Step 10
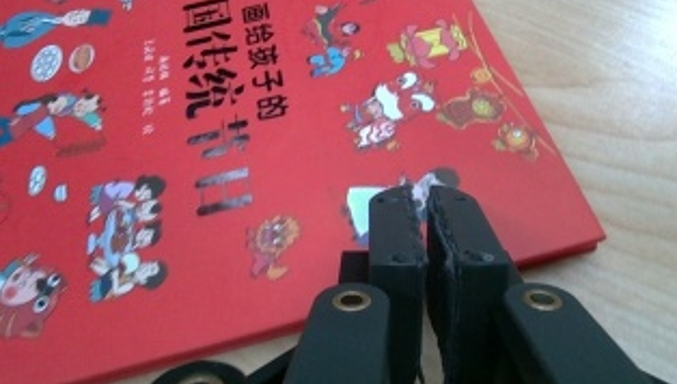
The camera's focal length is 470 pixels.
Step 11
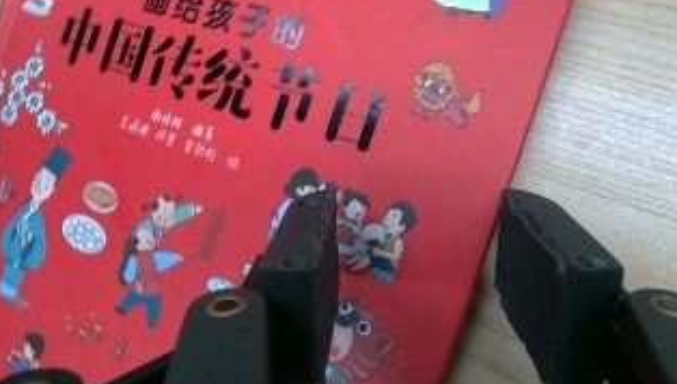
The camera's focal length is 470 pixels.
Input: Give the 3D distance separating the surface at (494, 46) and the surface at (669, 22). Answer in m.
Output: The straight-line distance between the surface at (494, 46) and the surface at (669, 22) is 0.046m.
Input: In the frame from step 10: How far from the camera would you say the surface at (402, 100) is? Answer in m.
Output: From where the picture was taken, the surface at (402, 100) is about 0.138m away.
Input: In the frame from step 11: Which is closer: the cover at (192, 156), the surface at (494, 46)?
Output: In the comparison between the cover at (192, 156) and the surface at (494, 46), the closer to the camera is the surface at (494, 46).
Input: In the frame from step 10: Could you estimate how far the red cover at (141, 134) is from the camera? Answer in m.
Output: The z-distance from the camera to the red cover at (141, 134) is 0.145m.
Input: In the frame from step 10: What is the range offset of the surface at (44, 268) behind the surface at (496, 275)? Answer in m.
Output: The front-to-back separation from the surface at (496, 275) back to the surface at (44, 268) is 0.058m.
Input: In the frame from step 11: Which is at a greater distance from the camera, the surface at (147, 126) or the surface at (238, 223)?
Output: Of the surface at (147, 126) and the surface at (238, 223), the one with the larger depth is the surface at (147, 126).
